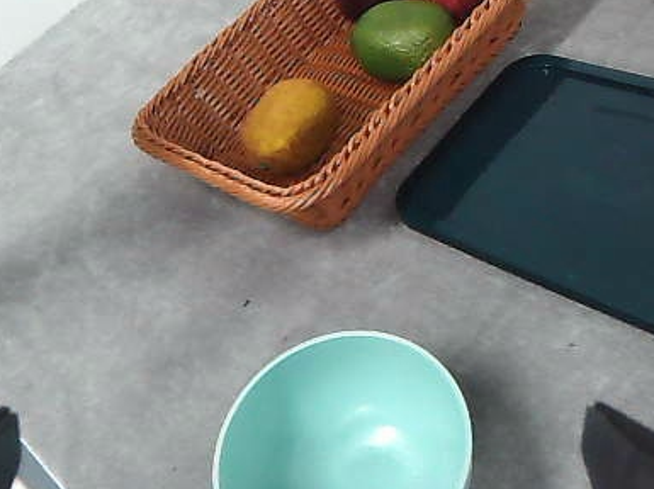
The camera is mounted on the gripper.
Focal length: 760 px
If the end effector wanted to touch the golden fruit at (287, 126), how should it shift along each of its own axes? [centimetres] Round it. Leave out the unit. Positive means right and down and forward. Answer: [-1, 4, 39]
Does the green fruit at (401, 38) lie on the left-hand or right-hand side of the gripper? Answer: right
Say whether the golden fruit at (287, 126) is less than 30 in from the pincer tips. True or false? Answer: True
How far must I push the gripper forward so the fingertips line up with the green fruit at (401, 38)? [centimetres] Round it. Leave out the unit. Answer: 42
